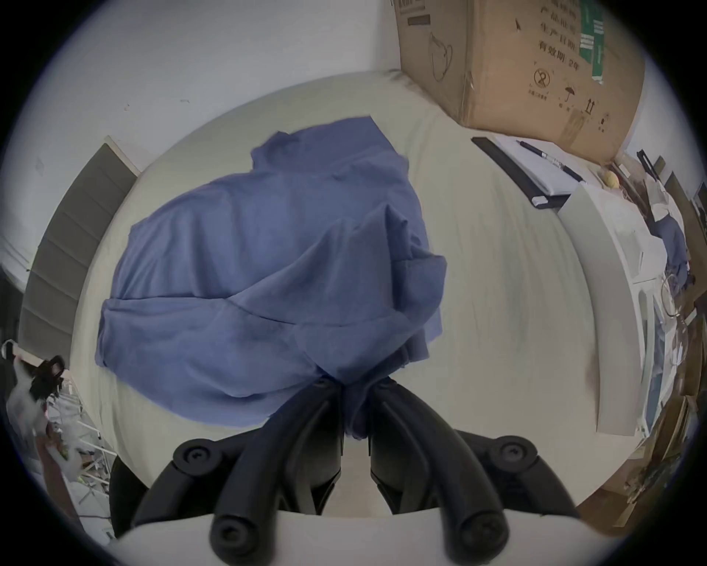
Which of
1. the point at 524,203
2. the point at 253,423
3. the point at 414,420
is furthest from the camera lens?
the point at 524,203

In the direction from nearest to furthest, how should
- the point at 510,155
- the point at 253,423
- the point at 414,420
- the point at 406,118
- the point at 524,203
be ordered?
the point at 414,420, the point at 253,423, the point at 524,203, the point at 510,155, the point at 406,118

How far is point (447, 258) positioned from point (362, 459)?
0.184 metres

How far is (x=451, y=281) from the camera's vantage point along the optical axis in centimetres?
16.9

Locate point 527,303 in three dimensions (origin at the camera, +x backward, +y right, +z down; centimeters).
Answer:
(-14.9, 16.1, 1.8)

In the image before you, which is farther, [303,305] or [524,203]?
[524,203]

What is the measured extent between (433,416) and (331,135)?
1.169 feet

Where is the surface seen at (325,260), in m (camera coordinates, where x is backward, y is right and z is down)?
(-0.169, -0.023, -0.019)

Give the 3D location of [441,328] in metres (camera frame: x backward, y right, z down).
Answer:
(-0.156, 0.071, 0.036)

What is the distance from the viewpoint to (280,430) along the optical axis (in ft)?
0.185

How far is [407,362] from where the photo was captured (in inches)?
5.78

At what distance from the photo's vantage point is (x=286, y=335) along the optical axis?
6.46 inches

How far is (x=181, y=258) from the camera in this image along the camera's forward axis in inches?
9.06

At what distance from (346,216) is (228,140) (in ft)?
1.517

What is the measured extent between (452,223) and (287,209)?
0.180 m

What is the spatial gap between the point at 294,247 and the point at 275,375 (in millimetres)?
121

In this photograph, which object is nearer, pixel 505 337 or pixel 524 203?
pixel 505 337

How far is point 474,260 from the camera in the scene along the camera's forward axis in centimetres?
17.3

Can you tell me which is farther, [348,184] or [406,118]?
[406,118]

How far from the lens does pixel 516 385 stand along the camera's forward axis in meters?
0.125

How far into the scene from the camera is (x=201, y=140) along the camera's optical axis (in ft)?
1.547

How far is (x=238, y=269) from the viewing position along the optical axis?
20.9 centimetres

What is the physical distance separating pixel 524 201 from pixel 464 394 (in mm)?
234
